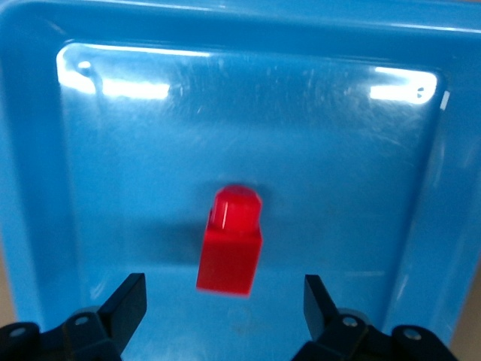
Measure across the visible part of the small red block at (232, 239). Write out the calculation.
True size ≈ 3.1 cm
Opposite edges: (204, 235), (261, 244)
Apparent size = √((261 - 204)² + (244 - 235)²) = 58 px
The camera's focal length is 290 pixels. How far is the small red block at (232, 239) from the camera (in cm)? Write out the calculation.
Distance = focal length × true size / apparent size = 290 × 3.1 / 58 = 15.5 cm
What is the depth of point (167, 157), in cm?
16.8
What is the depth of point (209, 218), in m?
0.18
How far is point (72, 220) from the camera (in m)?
0.18
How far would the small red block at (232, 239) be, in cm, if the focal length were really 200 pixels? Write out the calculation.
Distance = focal length × true size / apparent size = 200 × 3.1 / 58 = 10.7 cm
